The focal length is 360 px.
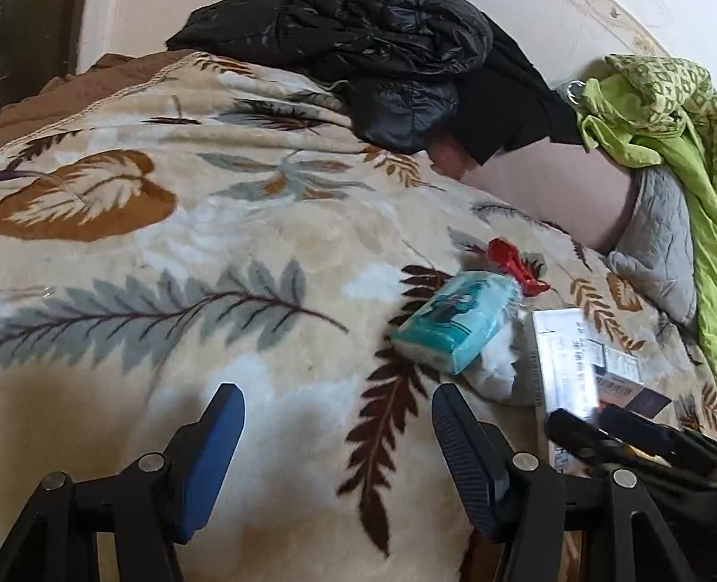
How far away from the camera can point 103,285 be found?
0.555ft

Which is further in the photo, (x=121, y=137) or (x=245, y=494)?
(x=121, y=137)

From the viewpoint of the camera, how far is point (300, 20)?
0.446 metres

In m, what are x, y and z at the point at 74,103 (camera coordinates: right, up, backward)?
(-0.333, 0.227, -0.289)

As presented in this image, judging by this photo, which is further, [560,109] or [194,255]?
[560,109]

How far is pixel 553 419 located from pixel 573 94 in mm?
729

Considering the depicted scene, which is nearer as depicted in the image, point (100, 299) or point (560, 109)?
point (100, 299)

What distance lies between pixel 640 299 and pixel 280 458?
27.89 inches

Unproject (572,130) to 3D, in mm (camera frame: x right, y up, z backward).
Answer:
(429, 319, -577)

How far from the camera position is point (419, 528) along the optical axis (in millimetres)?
143

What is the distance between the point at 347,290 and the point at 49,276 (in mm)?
190

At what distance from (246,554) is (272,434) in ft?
0.189

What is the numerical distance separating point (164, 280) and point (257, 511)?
138 mm

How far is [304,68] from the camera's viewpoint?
0.481 m

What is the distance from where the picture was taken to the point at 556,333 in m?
0.219

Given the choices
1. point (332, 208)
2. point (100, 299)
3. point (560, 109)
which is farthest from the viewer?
point (560, 109)

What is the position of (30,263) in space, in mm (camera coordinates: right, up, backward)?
(-196, 18, -151)

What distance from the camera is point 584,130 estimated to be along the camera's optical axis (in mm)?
582

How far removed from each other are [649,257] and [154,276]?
76.8 cm

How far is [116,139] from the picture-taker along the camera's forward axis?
0.844 ft

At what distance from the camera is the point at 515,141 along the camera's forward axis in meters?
0.557

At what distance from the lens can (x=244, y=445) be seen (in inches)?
5.62

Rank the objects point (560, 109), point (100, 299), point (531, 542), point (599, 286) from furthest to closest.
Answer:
1. point (560, 109)
2. point (599, 286)
3. point (100, 299)
4. point (531, 542)
